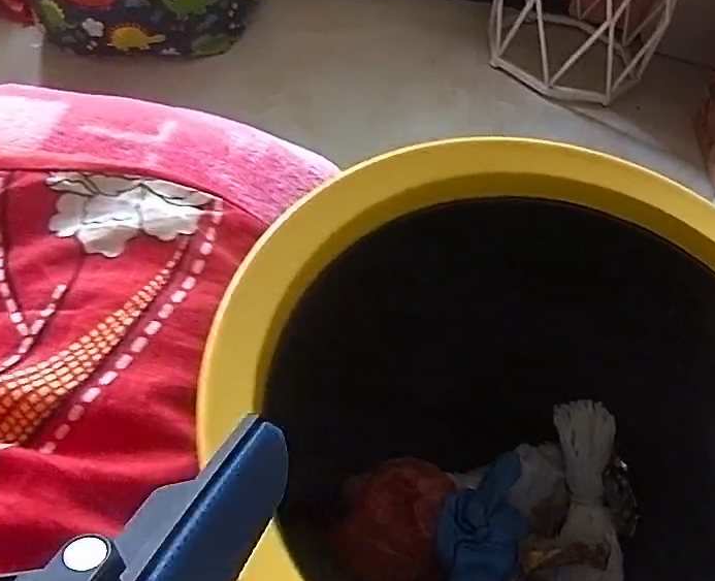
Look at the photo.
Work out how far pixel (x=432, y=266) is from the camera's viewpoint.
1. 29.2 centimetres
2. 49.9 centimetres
1

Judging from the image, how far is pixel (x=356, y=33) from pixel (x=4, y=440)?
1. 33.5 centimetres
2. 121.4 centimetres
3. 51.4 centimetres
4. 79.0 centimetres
2

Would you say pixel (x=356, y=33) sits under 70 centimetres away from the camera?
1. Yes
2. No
2

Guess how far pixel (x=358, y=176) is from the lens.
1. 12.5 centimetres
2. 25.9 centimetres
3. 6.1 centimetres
2

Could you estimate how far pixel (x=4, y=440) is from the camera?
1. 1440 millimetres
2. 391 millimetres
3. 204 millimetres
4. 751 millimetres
3

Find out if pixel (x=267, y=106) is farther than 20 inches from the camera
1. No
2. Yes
2

